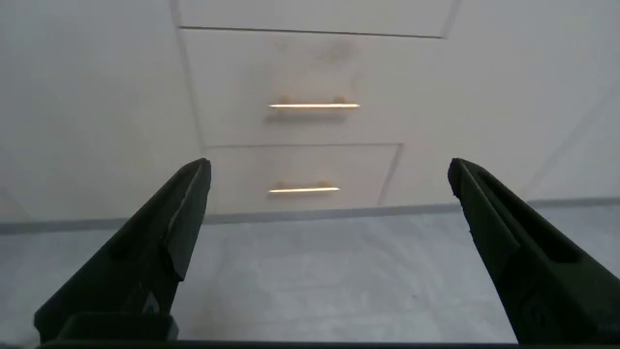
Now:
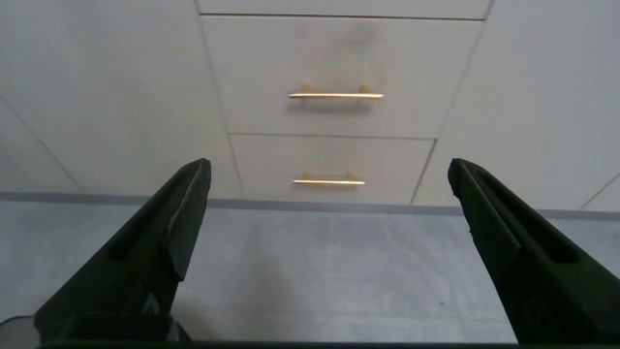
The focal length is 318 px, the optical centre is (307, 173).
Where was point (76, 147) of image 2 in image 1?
[24, 168]
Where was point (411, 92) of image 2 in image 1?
[381, 102]
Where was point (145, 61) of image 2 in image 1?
[118, 74]
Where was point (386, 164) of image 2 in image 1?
[356, 169]
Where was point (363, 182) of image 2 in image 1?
[338, 188]
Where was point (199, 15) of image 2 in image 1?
[178, 28]
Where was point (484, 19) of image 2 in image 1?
[443, 37]
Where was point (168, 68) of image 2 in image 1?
[142, 81]
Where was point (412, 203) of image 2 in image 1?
[379, 205]
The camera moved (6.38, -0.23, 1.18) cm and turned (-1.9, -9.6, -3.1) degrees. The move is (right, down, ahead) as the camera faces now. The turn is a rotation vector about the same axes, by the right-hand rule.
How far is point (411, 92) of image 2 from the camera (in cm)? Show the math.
Same point in image 1: (381, 102)
Lens distortion: small
Corrected for the turn = (381, 102) rotated by (1.9, 9.6, 3.1) degrees = (445, 92)
Shift in x = 445 - 411 = 34 px
Pixels from centre = 445 - 307 = 138 px
Depth = (focal length * move right - pixels from centre * move ahead) / shift = (318 * 6.38 - 138 * 1.18) / 34 = (2028.84 - 162.84) / 34 = 1866 / 34 = 54.9 cm
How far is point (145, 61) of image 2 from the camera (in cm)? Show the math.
Same point in image 1: (118, 74)
Lens distortion: small
Corrected for the turn = (118, 74) rotated by (1.9, 9.6, 3.1) degrees = (188, 62)
Shift in x = 188 - 145 = 43 px
Pixels from centre = 188 - 307 = -119 px
Depth = (focal length * move right - pixels from centre * move ahead) / shift = (318 * 6.38 - (-119) * 1.18) / 43 = (2028.84 - (-140.42)) / 43 = 2169.26 / 43 = 50.4 cm
